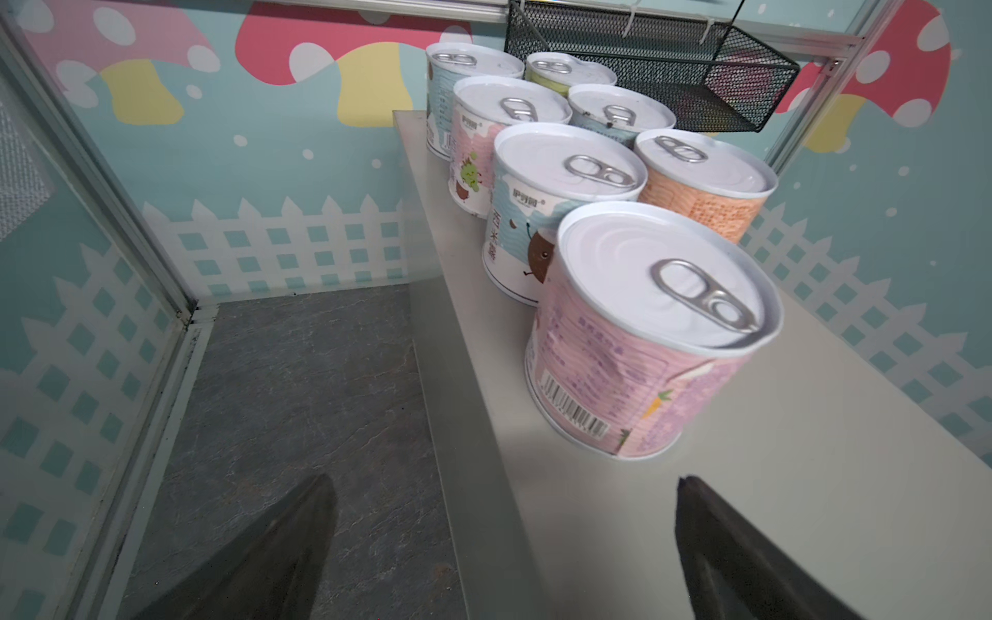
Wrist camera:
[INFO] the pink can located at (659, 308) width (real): 6.6 cm
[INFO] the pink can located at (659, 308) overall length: 9.6 cm
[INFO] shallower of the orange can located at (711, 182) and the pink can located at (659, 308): the pink can
